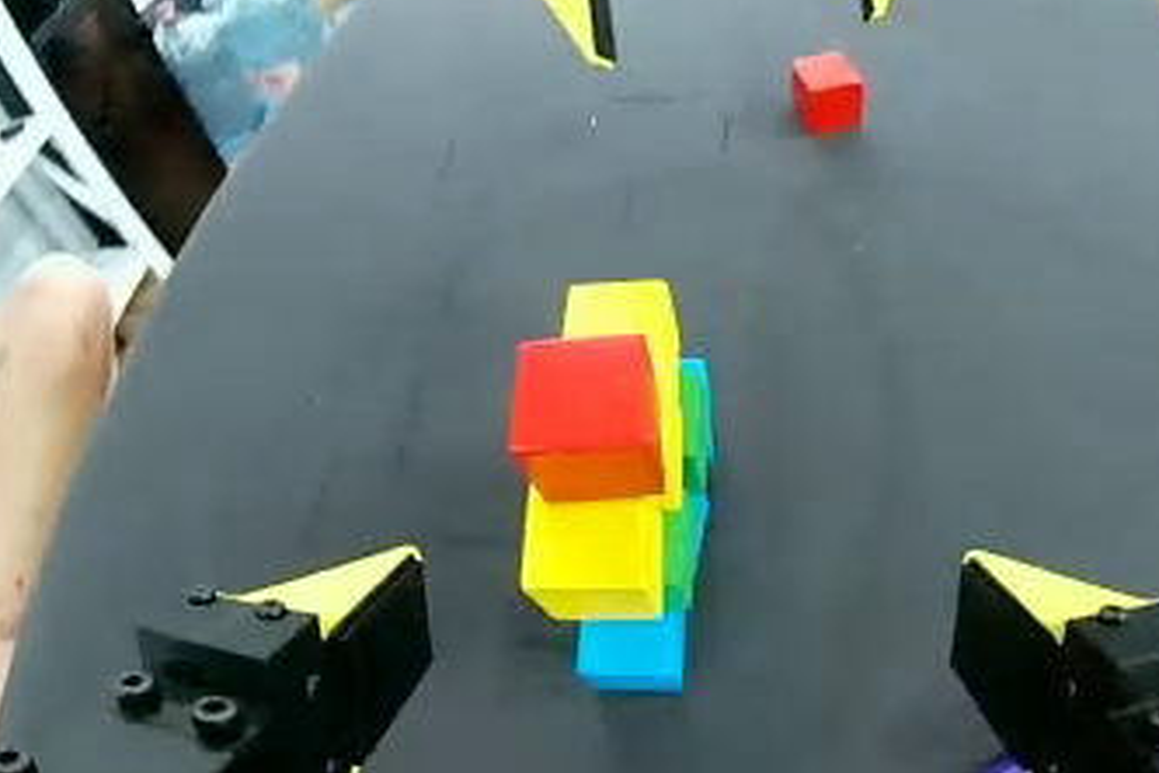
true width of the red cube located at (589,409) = 3.3 cm
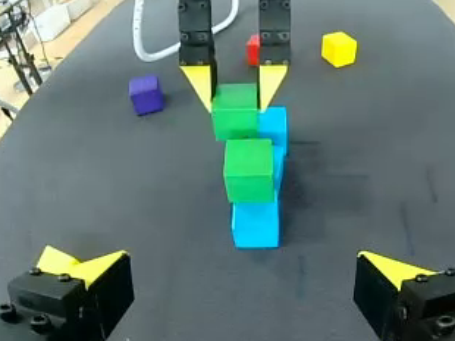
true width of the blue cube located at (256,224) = 2.9 cm
